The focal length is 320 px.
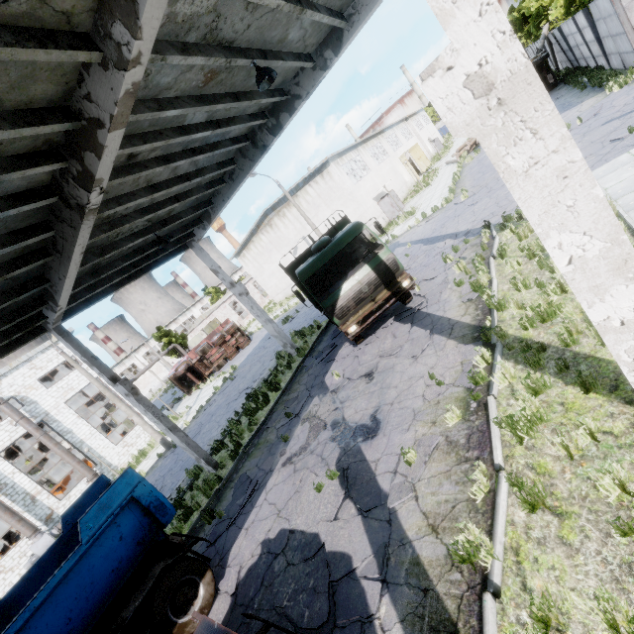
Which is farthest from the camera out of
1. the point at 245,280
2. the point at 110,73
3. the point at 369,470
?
the point at 245,280

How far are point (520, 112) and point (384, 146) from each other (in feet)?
134

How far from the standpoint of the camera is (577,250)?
3.33 m

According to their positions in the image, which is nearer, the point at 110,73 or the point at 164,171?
the point at 110,73

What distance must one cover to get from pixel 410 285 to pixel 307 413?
5459mm

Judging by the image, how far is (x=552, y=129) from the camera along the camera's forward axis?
9.45ft

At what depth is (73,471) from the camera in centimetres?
2558

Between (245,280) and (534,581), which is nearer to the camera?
(534,581)

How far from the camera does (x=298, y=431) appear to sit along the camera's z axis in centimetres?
1008

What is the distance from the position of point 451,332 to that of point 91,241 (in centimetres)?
1005

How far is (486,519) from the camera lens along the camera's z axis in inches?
170

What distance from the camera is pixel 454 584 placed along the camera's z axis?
3998 millimetres

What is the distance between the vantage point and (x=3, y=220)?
6215 millimetres

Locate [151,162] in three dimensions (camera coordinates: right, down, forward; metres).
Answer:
(-4.29, -3.98, 8.20)

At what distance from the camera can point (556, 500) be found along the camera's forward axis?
3957 mm

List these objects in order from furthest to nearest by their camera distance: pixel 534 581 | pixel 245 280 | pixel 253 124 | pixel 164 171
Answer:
pixel 245 280, pixel 253 124, pixel 164 171, pixel 534 581

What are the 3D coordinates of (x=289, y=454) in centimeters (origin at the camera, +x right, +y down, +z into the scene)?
(-80, 404, 934)

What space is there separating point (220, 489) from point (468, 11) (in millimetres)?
12300

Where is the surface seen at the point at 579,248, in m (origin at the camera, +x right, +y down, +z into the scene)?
(2.74, -0.72, 3.31)

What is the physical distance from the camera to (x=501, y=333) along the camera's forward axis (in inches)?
269

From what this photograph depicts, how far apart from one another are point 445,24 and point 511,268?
7566 mm

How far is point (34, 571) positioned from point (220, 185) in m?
12.4

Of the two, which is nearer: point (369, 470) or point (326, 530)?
point (326, 530)
